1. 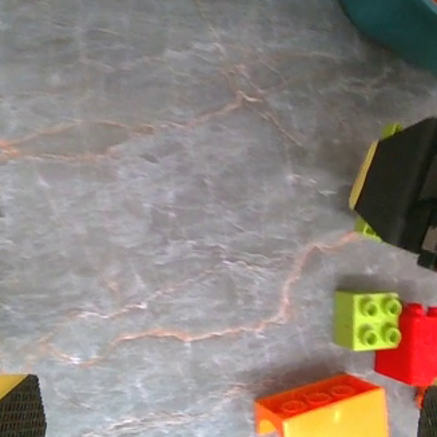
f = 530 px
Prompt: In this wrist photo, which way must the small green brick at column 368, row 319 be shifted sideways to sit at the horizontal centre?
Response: left

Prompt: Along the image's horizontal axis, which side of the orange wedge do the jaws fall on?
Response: left

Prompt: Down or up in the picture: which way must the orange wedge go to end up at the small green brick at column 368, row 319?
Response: up

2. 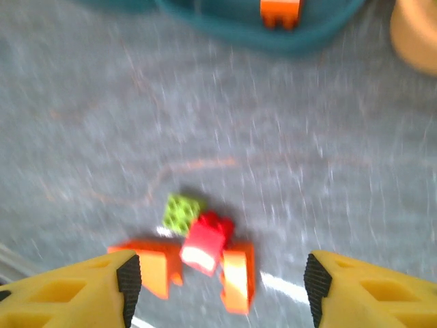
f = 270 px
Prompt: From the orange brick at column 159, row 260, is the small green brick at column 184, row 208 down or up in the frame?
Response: up

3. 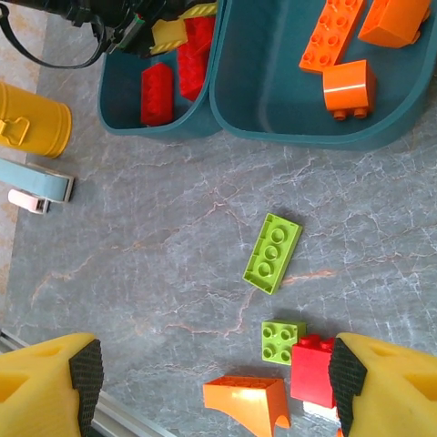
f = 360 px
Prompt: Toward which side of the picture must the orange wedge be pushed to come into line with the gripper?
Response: left

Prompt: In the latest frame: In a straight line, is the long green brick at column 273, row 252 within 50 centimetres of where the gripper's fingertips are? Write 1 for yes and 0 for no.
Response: 1

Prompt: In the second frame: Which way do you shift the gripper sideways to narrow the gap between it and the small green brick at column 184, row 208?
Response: left

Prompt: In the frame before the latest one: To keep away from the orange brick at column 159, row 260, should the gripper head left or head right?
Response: right

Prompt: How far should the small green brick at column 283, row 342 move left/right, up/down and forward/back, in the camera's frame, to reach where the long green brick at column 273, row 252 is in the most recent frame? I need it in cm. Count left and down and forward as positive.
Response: (0.3, -6.8, 2.8)

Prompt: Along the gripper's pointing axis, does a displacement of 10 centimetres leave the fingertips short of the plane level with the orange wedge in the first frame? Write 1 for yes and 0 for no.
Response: 1

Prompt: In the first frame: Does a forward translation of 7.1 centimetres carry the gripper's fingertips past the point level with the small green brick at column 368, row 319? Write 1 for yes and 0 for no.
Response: 0

